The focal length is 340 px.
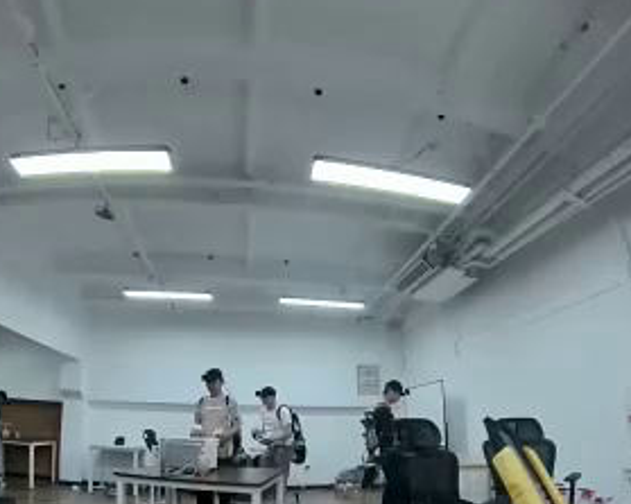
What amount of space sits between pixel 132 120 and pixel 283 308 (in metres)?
3.716

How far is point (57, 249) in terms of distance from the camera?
428.2 centimetres

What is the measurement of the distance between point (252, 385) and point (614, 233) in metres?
5.261

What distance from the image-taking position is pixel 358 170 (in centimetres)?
247.0

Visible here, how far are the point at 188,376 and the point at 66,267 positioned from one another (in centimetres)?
253.2

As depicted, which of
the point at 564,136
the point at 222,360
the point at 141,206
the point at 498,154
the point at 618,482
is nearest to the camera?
the point at 618,482

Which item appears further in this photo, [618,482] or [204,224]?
[204,224]

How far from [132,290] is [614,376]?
5422 mm

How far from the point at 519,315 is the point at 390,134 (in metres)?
2.364

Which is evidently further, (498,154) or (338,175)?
(498,154)

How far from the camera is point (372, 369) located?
19.146 feet

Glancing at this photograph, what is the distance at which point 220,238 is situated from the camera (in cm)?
452.1

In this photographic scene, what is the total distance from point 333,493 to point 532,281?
4273 millimetres

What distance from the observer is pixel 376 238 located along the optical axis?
4.542m

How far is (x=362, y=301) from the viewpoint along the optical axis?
16.625 feet

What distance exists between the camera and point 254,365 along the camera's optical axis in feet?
18.016

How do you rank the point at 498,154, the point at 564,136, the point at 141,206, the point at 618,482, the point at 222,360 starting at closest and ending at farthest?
the point at 618,482, the point at 564,136, the point at 498,154, the point at 141,206, the point at 222,360

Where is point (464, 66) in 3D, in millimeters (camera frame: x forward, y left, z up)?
(2587, -1126, 1513)

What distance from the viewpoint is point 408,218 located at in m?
3.990

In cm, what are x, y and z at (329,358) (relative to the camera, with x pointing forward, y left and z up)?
(578.8, -23.6, -184.6)

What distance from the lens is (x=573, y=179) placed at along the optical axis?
2.407 metres

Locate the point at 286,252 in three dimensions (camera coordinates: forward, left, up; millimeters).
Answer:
(4854, 408, 6)

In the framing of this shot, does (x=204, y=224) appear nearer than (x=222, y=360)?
Yes
